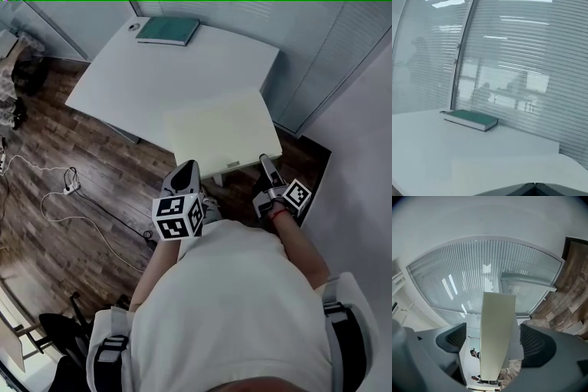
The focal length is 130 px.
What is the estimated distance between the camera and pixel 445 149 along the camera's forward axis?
437 mm

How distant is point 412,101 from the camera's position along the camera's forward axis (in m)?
1.242

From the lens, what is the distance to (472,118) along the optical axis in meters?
0.733

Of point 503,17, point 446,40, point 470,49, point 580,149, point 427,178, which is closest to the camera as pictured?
point 427,178

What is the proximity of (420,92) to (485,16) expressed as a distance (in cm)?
78.5

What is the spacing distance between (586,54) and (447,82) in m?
0.890

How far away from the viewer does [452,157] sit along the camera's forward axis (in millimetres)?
395

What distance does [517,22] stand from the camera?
74.2cm

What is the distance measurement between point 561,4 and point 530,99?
0.566 metres

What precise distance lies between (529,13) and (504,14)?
156 mm

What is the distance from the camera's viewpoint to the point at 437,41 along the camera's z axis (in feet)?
3.468

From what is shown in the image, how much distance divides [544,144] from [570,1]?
0.793 meters

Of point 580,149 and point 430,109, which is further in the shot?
point 430,109

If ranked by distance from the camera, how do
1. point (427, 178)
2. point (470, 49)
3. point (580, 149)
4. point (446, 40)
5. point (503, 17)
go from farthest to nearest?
1. point (446, 40)
2. point (470, 49)
3. point (503, 17)
4. point (580, 149)
5. point (427, 178)

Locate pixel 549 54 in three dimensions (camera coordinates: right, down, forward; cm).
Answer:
(29.5, -23.6, 64.9)

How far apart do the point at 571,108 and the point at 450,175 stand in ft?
1.963

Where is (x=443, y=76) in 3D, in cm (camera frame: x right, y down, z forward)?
(-33.9, -15.8, 101.8)

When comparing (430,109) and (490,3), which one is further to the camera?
(430,109)

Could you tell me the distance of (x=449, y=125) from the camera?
66.4cm

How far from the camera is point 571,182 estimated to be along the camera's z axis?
0.764ft

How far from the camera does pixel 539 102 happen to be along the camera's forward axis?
677mm

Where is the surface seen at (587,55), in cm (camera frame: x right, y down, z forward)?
(46.5, -23.3, 54.6)

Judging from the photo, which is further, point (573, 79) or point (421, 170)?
point (573, 79)
